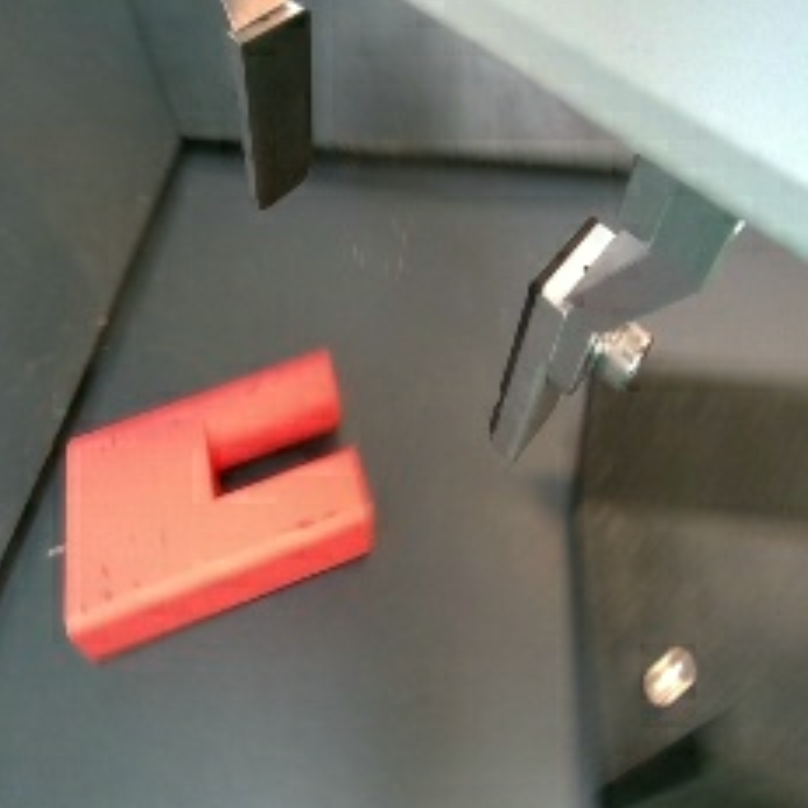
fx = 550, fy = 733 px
<question>How far back from the lens is the block seen at (152,543)? Answer in inches.</question>
<answer>7.2 inches</answer>
<question>Please tell me how long the block seen at (152,543) is. Answer in inches.</question>
<answer>3.9 inches</answer>
